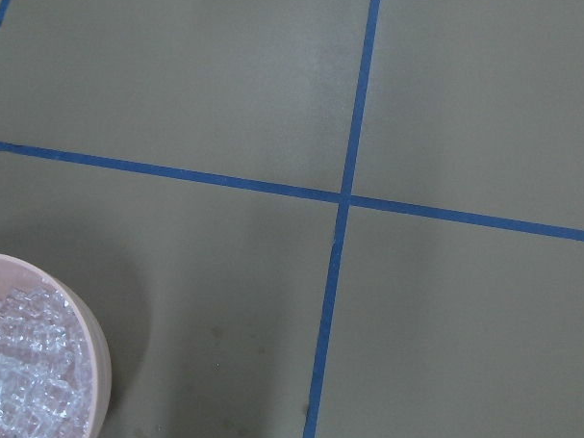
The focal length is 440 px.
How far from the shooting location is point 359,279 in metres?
0.411

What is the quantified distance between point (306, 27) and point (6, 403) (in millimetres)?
440

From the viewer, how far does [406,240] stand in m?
0.418

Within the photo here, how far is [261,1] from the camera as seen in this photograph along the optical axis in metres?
0.476

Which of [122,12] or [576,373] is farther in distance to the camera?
[122,12]

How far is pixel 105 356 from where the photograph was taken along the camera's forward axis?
34.2 cm

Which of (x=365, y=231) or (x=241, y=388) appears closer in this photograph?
(x=241, y=388)

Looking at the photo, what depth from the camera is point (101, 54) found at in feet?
1.537

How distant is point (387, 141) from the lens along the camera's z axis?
0.439m

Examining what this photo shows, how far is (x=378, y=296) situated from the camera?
40.8 centimetres

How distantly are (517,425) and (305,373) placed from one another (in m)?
0.186

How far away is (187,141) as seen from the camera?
0.445 metres

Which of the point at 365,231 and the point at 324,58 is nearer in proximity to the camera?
the point at 365,231

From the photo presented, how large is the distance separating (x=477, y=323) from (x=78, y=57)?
47.9 cm

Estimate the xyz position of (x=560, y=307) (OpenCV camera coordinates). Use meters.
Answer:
(0.242, 0.080, 0.401)

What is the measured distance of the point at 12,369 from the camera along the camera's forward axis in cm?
35.9

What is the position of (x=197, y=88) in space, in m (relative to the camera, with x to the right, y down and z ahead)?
(-0.097, -0.135, 0.457)

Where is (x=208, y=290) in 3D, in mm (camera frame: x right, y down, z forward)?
(-78, 66, 413)

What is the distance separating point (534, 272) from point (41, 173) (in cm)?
48.2

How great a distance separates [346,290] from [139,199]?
0.217m

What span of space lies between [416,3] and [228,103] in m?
0.227
